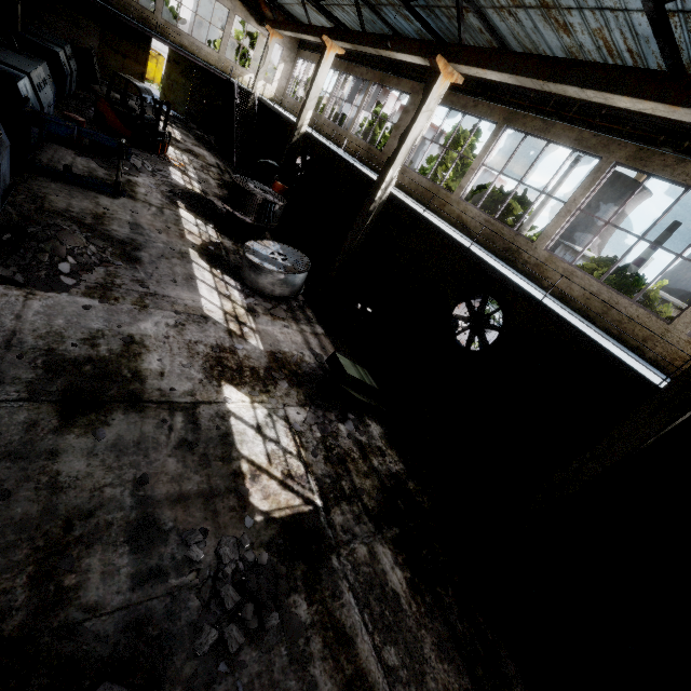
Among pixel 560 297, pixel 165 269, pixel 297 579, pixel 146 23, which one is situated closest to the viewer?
pixel 297 579

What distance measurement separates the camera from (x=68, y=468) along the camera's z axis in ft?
14.5

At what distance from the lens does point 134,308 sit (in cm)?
732

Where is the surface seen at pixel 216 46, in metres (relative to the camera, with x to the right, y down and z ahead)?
(-17.13, -39.64, 45.88)

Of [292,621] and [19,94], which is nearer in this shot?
[292,621]

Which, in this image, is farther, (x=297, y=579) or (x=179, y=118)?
(x=179, y=118)

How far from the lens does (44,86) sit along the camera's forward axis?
1155 cm

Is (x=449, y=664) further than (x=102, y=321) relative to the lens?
No

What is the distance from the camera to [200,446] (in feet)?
18.2

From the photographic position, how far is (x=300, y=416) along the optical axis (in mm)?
7172

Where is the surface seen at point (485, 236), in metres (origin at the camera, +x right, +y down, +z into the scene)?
(4.81, -3.73, 11.89)

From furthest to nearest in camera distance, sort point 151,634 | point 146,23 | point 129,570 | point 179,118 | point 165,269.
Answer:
point 179,118
point 146,23
point 165,269
point 129,570
point 151,634

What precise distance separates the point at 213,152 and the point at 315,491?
77.0ft

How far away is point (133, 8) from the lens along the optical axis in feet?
71.1

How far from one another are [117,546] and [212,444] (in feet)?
6.10

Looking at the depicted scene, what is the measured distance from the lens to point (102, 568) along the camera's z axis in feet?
12.5

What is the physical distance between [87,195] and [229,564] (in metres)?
11.0

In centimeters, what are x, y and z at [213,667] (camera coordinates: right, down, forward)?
(-138, 337, 362)

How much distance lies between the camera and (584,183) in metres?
9.62

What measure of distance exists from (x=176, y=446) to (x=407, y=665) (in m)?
4.38

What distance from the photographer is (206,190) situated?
1566cm

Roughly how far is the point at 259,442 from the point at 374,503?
7.76 feet

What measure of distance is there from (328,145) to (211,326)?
12.9 meters
